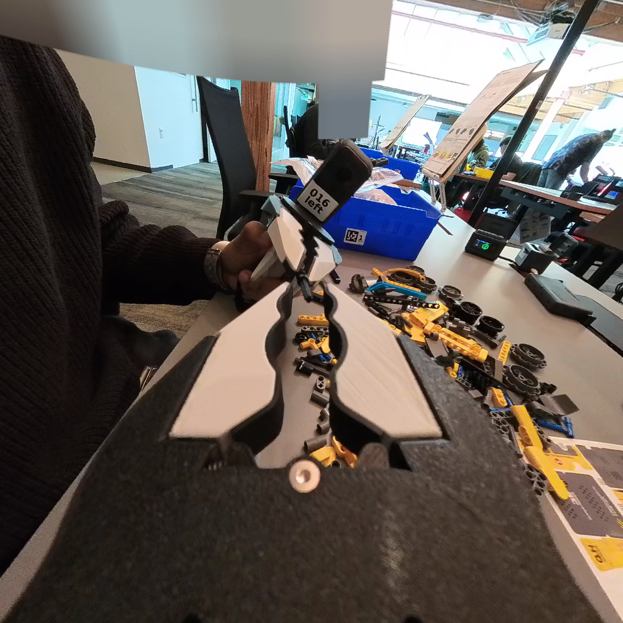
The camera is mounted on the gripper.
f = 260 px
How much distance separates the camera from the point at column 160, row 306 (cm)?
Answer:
The distance between the lens and the point at column 160, row 306 is 136.4 cm.
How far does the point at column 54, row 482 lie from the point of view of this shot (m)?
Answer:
The estimated depth of the point at column 54, row 482 from the camera is 0.182 m.
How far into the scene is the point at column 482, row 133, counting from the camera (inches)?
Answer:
The distance between the lens and the point at column 482, row 133 is 40.3 in.
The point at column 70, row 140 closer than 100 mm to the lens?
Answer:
no
